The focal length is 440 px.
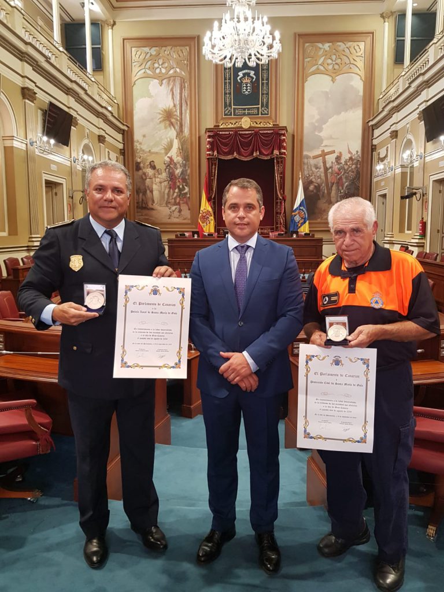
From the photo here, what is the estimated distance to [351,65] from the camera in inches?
524

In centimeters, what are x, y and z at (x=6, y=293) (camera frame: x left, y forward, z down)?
(252, 510, -2)

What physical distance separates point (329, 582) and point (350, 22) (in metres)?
15.2

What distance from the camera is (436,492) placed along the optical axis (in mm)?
2348

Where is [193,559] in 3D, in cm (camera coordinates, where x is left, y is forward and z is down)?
(14, 208, 125)

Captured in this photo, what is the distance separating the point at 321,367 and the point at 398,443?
0.45 meters

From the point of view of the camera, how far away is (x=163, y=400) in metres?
3.67

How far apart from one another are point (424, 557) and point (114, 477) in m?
1.74

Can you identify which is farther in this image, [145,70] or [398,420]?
[145,70]

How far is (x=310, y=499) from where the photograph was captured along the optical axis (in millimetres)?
2711

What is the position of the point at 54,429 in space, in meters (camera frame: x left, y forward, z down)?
(1.43, 3.71, 1.13)

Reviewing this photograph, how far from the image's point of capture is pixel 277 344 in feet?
6.22

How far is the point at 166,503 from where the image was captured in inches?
101

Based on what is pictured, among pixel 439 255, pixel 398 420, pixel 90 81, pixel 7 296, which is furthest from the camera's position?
pixel 90 81

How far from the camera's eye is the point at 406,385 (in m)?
1.87

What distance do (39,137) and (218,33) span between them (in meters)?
4.71

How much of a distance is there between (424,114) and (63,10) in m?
10.5

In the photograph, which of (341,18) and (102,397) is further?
(341,18)

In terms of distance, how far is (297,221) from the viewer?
13062mm

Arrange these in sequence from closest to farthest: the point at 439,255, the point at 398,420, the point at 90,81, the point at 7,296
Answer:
the point at 398,420
the point at 7,296
the point at 439,255
the point at 90,81

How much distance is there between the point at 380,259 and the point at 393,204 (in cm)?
1121

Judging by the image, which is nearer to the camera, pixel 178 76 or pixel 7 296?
pixel 7 296

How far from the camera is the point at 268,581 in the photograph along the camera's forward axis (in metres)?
1.95
